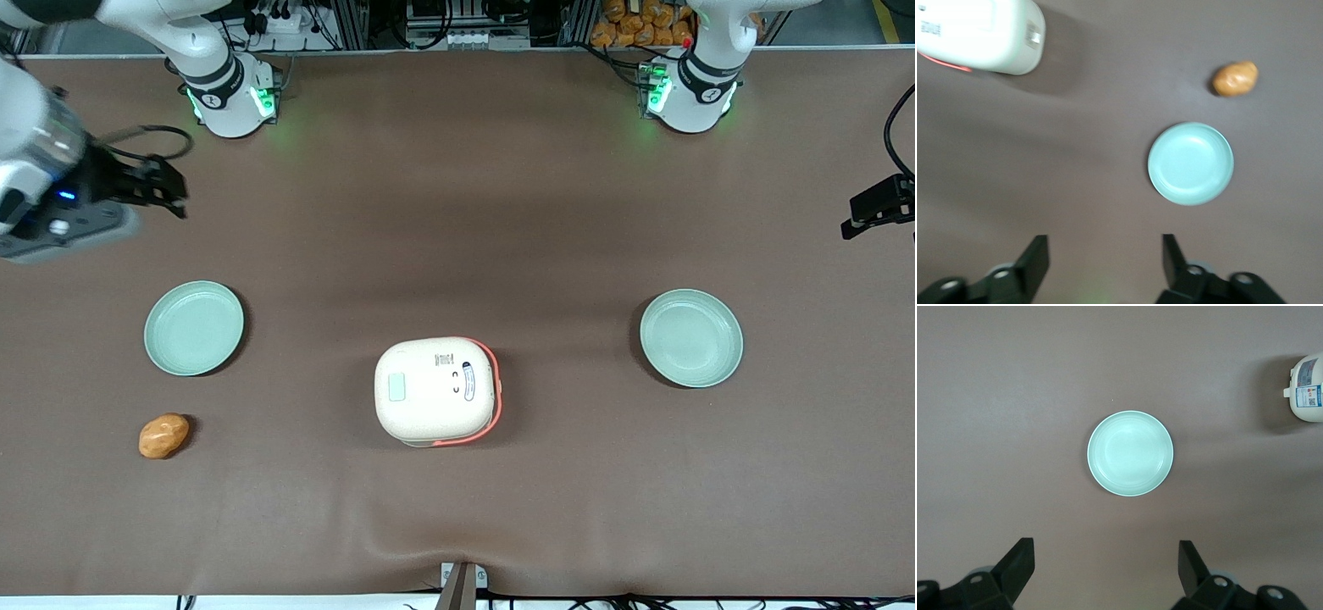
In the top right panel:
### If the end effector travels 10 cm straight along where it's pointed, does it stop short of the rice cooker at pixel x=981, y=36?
yes

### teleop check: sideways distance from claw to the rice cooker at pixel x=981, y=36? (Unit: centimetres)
left by 21.5 cm

